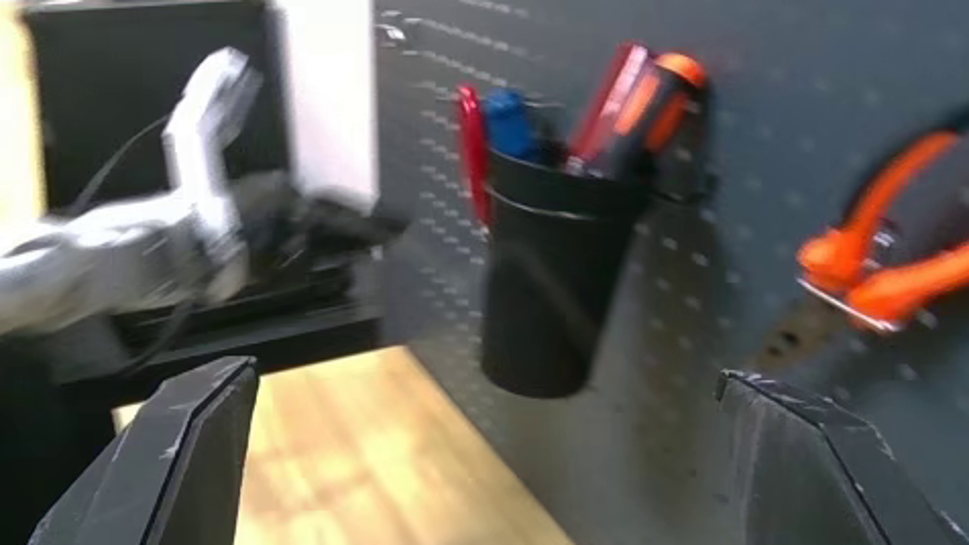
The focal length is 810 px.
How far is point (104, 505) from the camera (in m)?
0.09
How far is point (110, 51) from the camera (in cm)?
153.2
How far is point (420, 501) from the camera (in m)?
0.64
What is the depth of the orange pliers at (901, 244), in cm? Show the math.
Physical size ≈ 4.8 cm
Edges: (855, 187), (942, 294)
Apparent size = √((942 - 855)² + (294 - 187)²) = 138 px
Distance from the camera = focal length × physical size / apparent size = 810 × 4.8 / 138 = 28.2 cm
